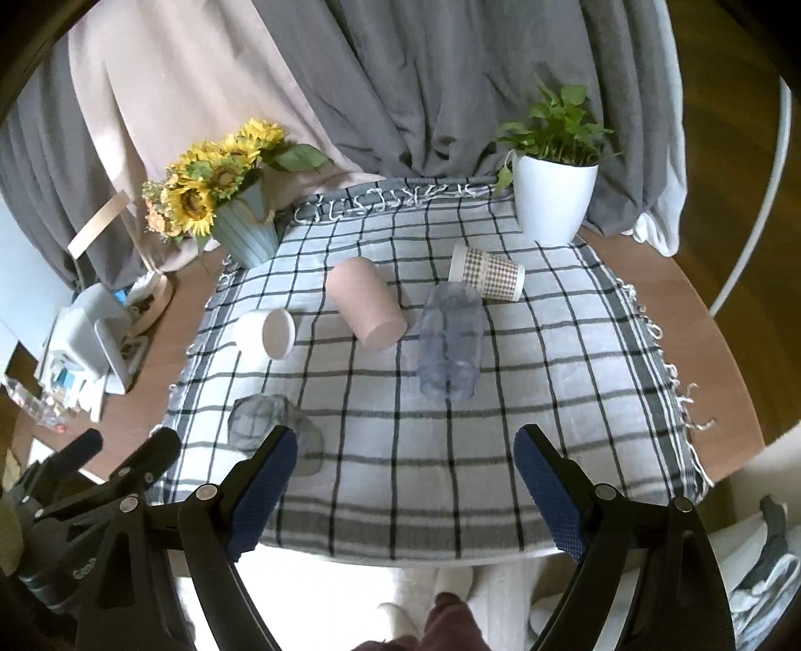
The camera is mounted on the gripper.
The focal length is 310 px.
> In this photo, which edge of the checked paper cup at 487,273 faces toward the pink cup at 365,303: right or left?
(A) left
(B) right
A
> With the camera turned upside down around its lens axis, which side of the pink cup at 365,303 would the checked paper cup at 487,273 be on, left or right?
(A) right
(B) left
B
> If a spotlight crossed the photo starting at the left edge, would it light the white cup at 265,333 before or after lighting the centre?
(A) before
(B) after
A
